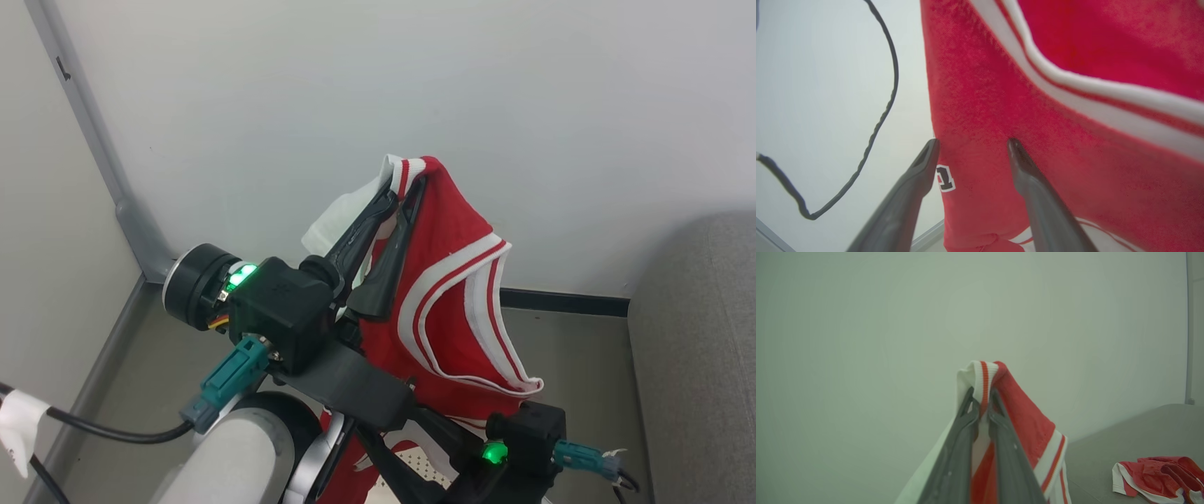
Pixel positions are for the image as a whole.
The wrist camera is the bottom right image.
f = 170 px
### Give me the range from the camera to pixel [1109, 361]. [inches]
32.2in.

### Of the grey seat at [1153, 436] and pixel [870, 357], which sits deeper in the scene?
The grey seat at [1153, 436].

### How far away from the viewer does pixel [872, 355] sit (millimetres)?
480mm.

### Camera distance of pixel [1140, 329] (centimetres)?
87.3cm.

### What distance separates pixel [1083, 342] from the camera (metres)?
0.749m.

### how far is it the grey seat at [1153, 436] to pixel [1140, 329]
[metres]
0.585m.

